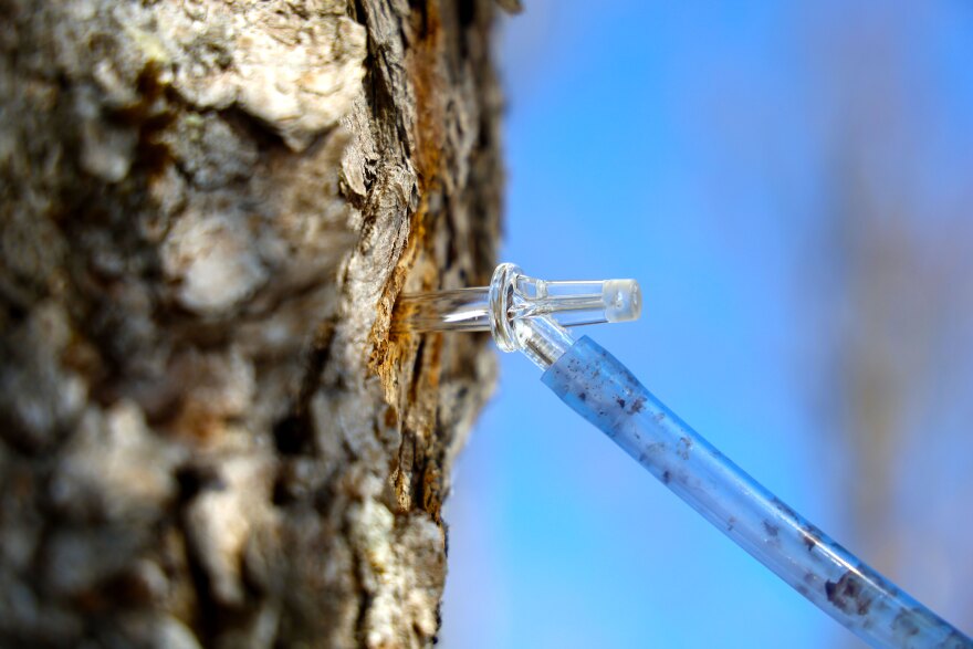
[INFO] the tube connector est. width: 0.018 m
